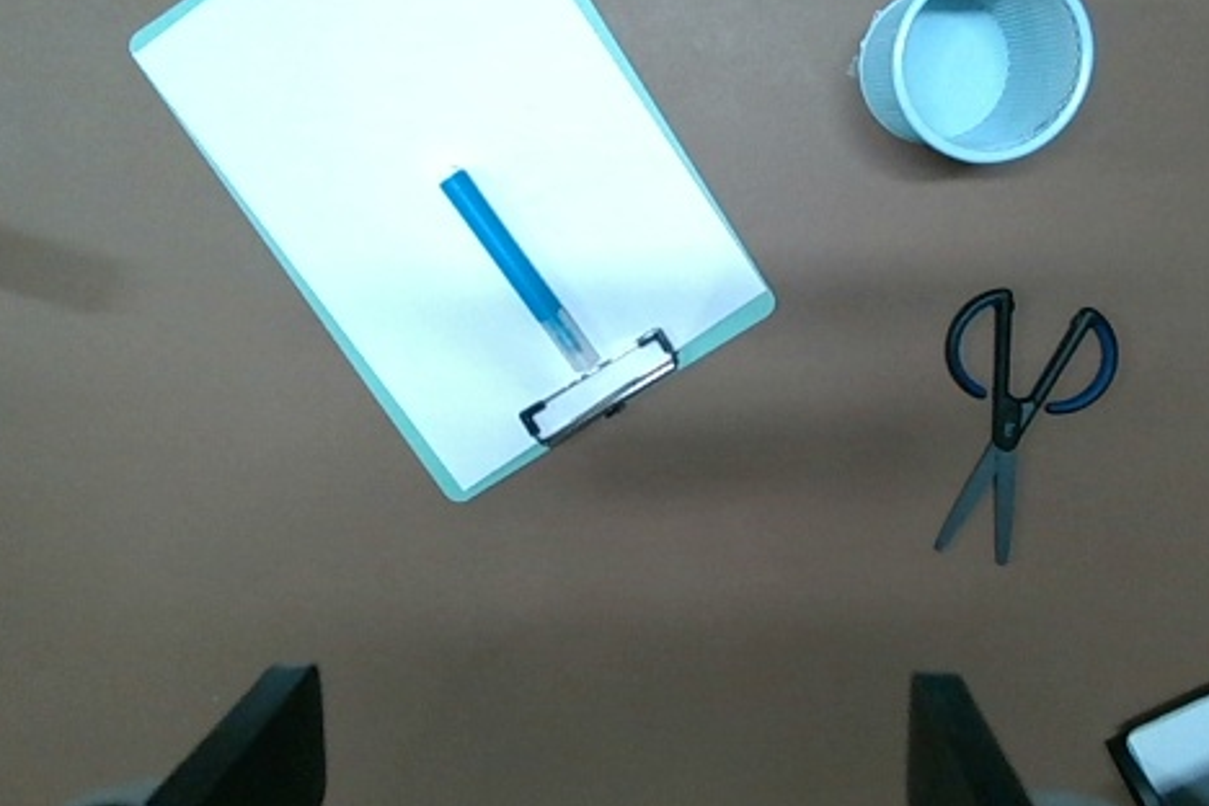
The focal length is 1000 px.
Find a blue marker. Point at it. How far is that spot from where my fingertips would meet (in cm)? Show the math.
Where the fingertips would meet: pixel (625, 699), depth ≈ 16.4 cm
Blue marker: pixel (463, 195), depth ≈ 53.5 cm
Ahead = object depth - fingertip depth = 53.5 - 16.4 = 37.1 cm
Right of the fingertips ≈ -11.1 cm
Down from the fingertips ≈ -13.5 cm
Straight-line distance = √(ahead² + right² + down²) = √(37.1² + (-11.1)² + (-13.5)²) = 41.0 cm
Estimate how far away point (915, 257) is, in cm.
55.7
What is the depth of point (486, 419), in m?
0.57
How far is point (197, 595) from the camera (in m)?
0.59
